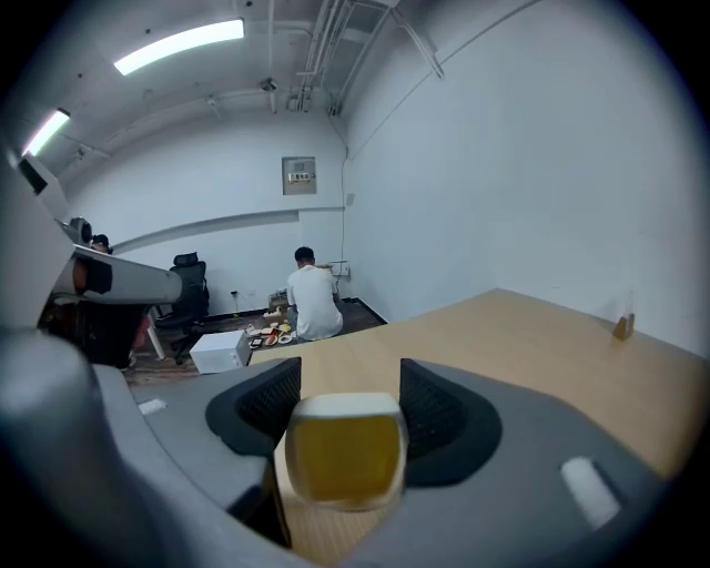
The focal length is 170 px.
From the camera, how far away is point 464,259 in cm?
78.2

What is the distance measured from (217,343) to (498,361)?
5.294ft

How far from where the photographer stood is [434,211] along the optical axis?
90.2 centimetres

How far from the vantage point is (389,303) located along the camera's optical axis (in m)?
1.57

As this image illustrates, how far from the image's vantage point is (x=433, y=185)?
2.829 ft

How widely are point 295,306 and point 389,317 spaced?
2.936 ft

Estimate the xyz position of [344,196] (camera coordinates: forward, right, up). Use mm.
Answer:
(2073, -117, 1121)

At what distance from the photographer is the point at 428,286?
1065 mm

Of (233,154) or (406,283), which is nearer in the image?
(406,283)

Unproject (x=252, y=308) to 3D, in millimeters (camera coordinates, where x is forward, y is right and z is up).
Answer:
(2080, -1383, -376)

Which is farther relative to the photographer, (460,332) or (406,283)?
(406,283)

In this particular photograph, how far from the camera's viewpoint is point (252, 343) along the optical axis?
1419 mm

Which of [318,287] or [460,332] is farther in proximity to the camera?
[318,287]

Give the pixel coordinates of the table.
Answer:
(521, 338)

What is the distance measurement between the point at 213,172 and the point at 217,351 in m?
2.03

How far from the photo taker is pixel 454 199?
0.76m

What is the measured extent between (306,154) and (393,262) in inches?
69.41

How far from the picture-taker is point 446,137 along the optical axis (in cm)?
67.1
